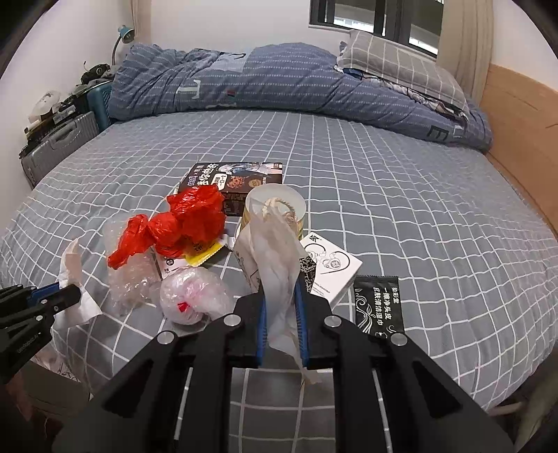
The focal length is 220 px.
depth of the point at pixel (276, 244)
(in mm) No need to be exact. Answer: 105
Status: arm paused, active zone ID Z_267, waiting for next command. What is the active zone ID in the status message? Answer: The active zone ID is Z_267.
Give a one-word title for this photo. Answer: Clutter
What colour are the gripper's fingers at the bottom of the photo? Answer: The gripper's fingers are black.
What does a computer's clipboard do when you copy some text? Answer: It holds the copied text temporarily so you can paste it somewhere else.
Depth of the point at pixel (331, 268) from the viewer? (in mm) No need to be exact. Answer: 210
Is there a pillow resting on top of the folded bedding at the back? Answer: Yes, there is.
